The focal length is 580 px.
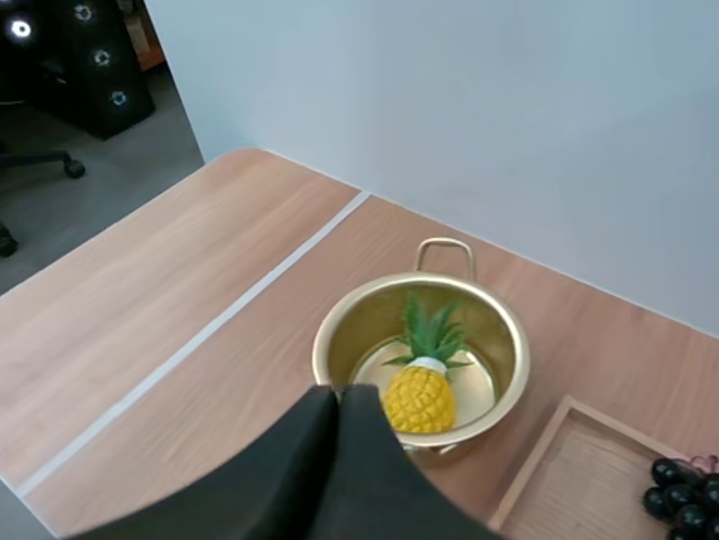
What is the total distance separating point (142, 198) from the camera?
1.845m

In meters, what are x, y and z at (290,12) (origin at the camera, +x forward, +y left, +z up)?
(0.601, 0.071, 0.268)

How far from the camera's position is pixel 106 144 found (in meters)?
2.096

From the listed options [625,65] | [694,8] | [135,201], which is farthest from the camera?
[135,201]

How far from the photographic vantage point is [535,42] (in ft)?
1.458

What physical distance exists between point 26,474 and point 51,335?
148 millimetres

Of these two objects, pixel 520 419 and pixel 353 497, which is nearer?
pixel 353 497

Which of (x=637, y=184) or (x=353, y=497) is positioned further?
(x=637, y=184)

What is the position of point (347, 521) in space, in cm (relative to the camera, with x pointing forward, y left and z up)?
(6.4, 0.1, -2.7)

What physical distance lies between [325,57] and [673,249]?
39.4 cm

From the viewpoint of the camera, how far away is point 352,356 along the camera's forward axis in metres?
0.506

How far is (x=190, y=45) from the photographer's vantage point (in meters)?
0.755

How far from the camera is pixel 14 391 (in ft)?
1.808

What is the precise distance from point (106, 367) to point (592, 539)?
0.439m

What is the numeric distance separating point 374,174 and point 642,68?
0.340 meters

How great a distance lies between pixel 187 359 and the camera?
1.820ft

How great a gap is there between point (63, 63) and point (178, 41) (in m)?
1.469

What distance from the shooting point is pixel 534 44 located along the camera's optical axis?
1.464 feet

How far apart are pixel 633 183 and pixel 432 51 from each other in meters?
0.212

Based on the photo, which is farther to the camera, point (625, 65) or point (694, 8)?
point (625, 65)

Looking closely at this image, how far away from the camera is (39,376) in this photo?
22.06 inches

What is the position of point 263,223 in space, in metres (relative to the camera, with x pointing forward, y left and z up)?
(0.686, 0.110, 0.055)

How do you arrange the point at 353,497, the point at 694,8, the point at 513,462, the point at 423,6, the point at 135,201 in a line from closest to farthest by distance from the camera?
the point at 353,497
the point at 694,8
the point at 513,462
the point at 423,6
the point at 135,201
